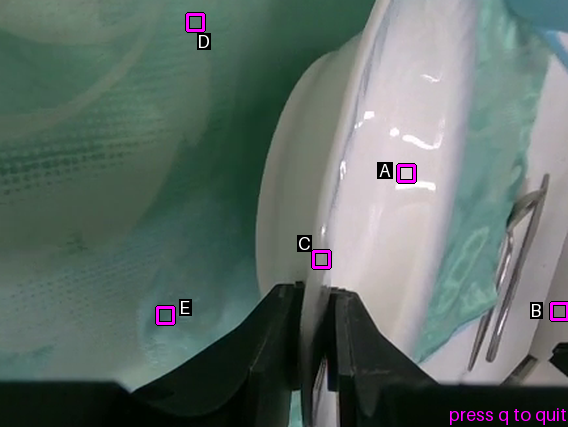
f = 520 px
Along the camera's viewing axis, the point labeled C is one hundred thirty-three millimetres out.
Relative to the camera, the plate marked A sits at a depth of two hundred fifty-seven millimetres.
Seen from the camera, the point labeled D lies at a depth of one hundred fifty-nine millimetres.
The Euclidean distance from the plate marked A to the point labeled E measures one hundred thirty-eight millimetres.
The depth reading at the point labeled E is one hundred eighty-six millimetres.
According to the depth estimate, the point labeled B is seven hundred thirty-two millimetres from the camera.
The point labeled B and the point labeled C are seven hundred thirty-six millimetres apart.
